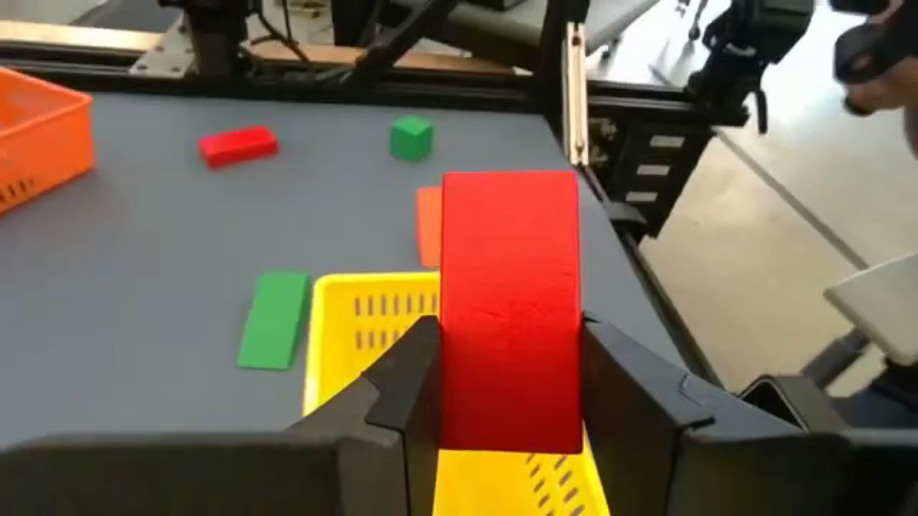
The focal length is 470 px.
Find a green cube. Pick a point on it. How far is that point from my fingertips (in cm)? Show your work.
Where the fingertips would meet: at (506, 344), depth ≈ 11.0 cm
Green cube: at (410, 135), depth ≈ 42.6 cm
Ahead = object depth - fingertip depth = 42.6 - 11.0 = 31.6 cm
Right of the fingertips ≈ -5.8 cm
Down from the fingertips ≈ -13.6 cm
Distance = √(ahead² + right² + down²) = √(31.6² + (-5.8)² + (-13.6)²) = 34.9 cm
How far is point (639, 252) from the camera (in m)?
0.385
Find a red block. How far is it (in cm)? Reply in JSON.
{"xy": [509, 308], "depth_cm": 10.8}
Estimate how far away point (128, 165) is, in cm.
38.5
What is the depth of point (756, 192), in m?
2.098
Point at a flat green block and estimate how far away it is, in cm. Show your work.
Position in the image: (273, 318)
Opposite edges: (265, 368), (287, 272)
Span in the image = √((287 - 265)² + (368 - 272)²) = 98 px
Actual span ≈ 5.9 cm
Depth = focal length × actual span / span in the image = 470 × 5.9 / 98 = 28.3 cm
